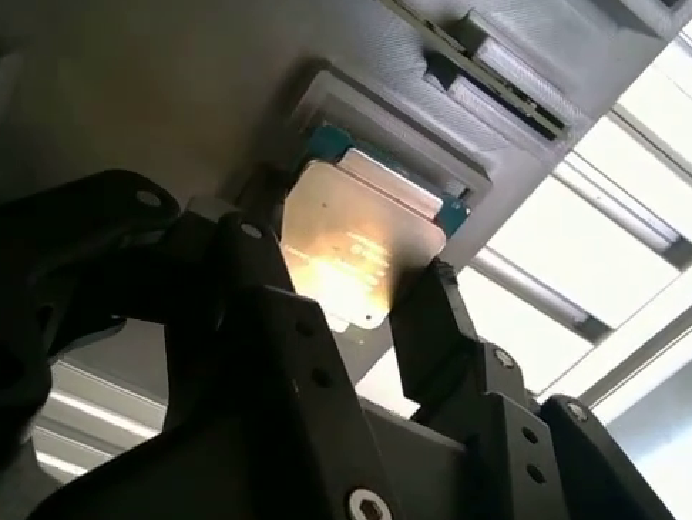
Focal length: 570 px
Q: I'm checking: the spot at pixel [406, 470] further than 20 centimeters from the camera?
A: No
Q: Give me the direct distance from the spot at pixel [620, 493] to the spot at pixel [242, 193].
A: Approximately 11.9 centimeters
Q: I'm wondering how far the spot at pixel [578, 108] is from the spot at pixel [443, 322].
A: Approximately 6.1 centimeters
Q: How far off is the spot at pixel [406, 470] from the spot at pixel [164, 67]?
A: Approximately 12.0 centimeters
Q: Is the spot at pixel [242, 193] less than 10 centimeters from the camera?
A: No
